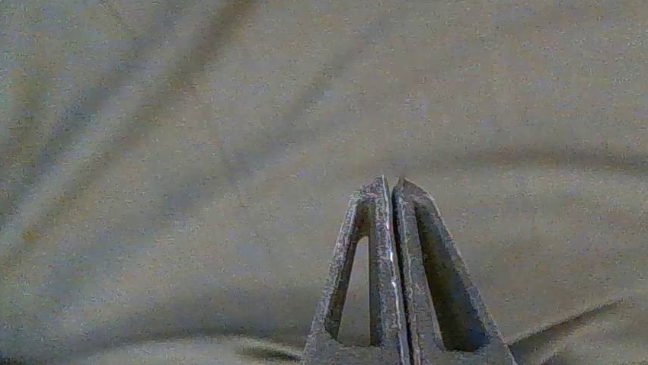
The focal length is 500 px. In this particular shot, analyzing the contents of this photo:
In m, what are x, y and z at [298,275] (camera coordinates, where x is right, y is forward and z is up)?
(-0.011, 0.219, -0.042)

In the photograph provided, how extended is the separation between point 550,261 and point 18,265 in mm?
229

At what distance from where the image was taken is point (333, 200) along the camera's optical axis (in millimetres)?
216

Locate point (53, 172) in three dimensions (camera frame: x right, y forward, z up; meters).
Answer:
(-0.109, 0.204, 0.004)

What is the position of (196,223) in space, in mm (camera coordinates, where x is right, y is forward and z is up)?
(-54, 211, -18)

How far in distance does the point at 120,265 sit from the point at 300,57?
116mm

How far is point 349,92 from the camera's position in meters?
0.21

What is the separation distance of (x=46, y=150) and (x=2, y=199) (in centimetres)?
2.6

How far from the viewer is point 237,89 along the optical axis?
20.8cm

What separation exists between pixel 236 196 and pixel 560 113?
14.6 cm

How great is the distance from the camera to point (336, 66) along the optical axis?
20.9 centimetres

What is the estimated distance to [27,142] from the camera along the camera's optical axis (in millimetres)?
203

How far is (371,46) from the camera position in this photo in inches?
8.24

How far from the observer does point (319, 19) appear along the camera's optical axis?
0.682 feet

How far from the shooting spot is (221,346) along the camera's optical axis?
0.723ft

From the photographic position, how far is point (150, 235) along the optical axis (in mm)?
211

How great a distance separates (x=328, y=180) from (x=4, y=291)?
0.14 metres
